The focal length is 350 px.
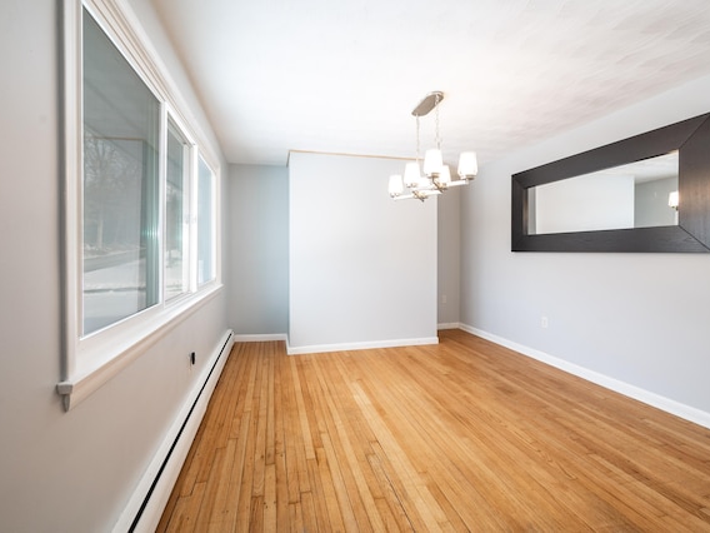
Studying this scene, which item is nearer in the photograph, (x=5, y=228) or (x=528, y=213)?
(x=5, y=228)

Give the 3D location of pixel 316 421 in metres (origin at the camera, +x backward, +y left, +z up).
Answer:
(-2.57, 0.27, -1.12)

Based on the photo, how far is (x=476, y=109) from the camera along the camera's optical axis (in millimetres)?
2997

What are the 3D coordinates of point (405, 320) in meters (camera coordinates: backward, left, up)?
(-4.62, -0.67, -0.72)

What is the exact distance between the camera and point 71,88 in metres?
1.06

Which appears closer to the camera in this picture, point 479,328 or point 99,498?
point 99,498

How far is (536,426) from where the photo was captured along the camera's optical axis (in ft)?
8.01

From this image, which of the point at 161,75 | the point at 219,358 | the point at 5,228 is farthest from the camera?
the point at 219,358

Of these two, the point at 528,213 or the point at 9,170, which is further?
the point at 528,213

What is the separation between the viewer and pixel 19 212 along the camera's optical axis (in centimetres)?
86

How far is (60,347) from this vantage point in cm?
103

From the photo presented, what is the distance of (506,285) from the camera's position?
4.52 m

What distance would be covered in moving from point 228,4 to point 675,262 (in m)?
3.43

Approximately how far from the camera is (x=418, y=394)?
3.02m

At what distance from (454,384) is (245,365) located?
2202mm

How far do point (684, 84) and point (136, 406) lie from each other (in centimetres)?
401

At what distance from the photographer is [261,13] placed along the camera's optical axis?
6.00 ft

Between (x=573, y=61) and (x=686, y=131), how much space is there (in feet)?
3.64

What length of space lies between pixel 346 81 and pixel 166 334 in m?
2.03

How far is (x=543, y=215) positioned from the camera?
12.8 feet

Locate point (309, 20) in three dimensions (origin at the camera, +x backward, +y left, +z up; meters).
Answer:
(-1.88, 0.24, 1.30)

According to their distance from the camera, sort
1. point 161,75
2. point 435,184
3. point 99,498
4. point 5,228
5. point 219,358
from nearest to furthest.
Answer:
point 5,228 → point 99,498 → point 161,75 → point 435,184 → point 219,358

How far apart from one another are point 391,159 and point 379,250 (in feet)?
3.89
